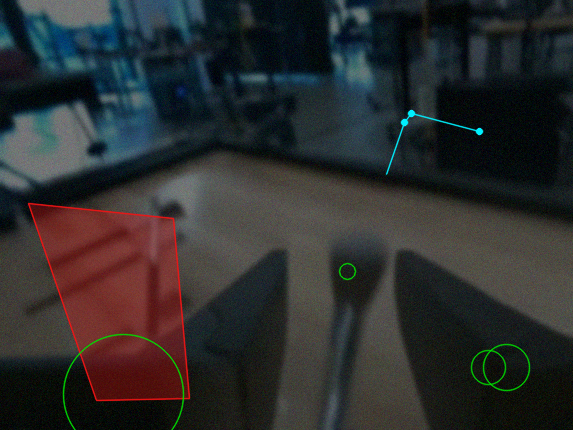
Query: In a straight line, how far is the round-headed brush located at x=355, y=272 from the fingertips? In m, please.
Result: 0.034 metres
